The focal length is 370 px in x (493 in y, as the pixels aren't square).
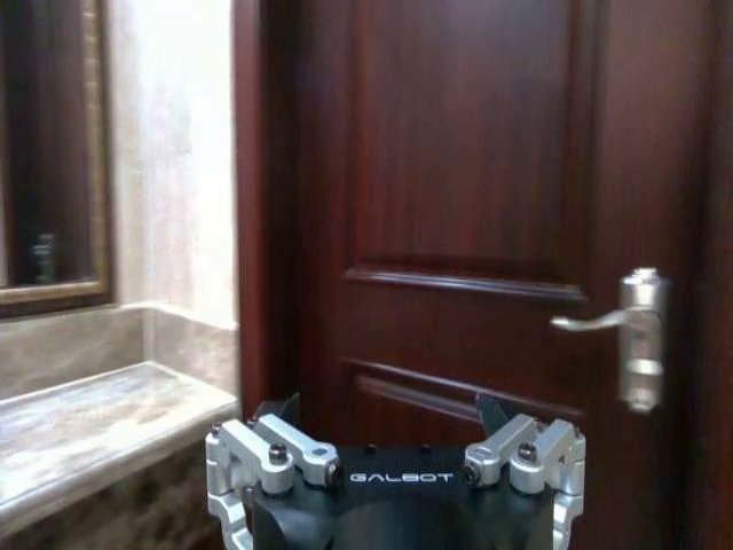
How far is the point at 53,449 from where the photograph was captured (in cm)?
60.5

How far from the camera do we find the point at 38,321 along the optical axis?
2.599ft

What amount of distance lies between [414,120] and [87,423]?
0.73 metres

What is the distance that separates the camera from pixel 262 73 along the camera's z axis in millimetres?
729

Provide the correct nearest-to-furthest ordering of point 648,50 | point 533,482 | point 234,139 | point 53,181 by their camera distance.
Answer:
point 533,482
point 648,50
point 234,139
point 53,181

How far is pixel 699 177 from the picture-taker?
0.46 metres

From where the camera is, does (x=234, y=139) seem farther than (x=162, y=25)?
No

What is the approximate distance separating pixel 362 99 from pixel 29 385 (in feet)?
2.72

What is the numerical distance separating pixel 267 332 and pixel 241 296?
0.08m

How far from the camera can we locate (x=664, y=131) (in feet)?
1.57

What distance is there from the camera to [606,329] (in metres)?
0.53

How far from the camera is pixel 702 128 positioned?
45.6cm

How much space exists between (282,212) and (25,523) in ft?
1.75

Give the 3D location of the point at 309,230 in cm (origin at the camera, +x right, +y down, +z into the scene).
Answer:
(-13.0, -7.8, 80.6)

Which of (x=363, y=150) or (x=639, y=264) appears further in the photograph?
(x=363, y=150)

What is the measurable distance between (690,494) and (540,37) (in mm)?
492

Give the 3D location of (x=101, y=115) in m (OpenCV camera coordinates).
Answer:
(-0.625, -0.285, 0.864)

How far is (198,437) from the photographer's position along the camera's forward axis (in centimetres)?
72.5

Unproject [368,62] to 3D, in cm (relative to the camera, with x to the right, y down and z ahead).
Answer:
(-0.3, -31.5, 72.1)

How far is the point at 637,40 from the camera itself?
493mm

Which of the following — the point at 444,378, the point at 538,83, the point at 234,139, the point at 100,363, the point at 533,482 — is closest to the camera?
the point at 533,482

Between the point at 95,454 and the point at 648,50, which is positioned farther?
the point at 95,454

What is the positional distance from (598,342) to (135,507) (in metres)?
0.79
